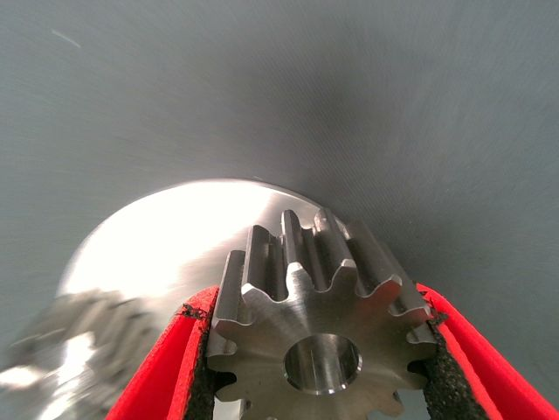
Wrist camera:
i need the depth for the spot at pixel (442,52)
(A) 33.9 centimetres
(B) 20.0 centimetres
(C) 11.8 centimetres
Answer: (C)
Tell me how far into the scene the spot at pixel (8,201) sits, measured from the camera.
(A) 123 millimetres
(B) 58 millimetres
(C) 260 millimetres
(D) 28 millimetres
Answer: (A)
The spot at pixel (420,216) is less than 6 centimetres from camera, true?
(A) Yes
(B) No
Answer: (B)
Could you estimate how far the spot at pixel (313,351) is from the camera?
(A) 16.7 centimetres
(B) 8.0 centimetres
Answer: (B)
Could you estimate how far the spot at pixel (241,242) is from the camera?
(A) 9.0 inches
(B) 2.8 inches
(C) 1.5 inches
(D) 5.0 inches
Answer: (D)
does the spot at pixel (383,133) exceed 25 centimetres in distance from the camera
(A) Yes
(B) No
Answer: (B)
